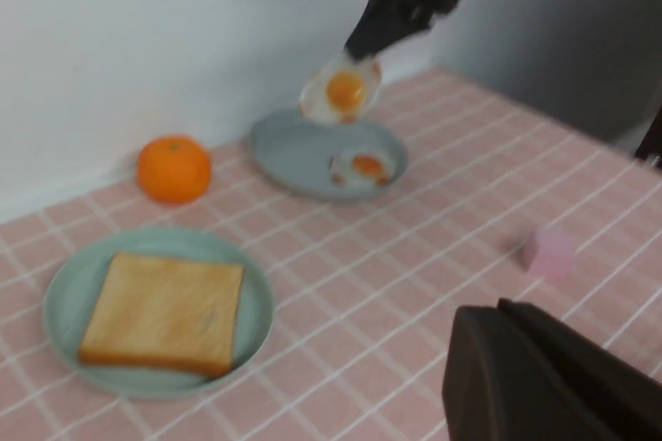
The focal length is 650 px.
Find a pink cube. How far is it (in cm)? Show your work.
Position in the image: (550, 248)
Edges: (544, 277), (552, 231)
Size in the image = √((552 − 544)² + (277 − 231)²) = 47 px
Physical size ≈ 4.9 cm
Distance = focal length × physical size ÷ size in the image = 650 × 4.9 ÷ 47 = 67.8 cm
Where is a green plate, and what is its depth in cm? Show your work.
Position in the image: (142, 382)
Edges: (44, 313), (274, 313)
Size in the image = 274 − 44 = 230 px
Physical size ≈ 19.2 cm
Distance = focal length × physical size ÷ size in the image = 650 × 19.2 ÷ 230 = 54.3 cm
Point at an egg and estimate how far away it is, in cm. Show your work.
Position in the image: (340, 89)
Edges: (305, 86), (377, 94)
Size in the image = √((377 − 305)² + (94 − 86)²) = 72 px
Physical size ≈ 6.9 cm
Distance = focal length × physical size ÷ size in the image = 650 × 6.9 ÷ 72 = 62.3 cm
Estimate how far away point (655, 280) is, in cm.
66.1
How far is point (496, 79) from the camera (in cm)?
116.8
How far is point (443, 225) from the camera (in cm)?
71.9
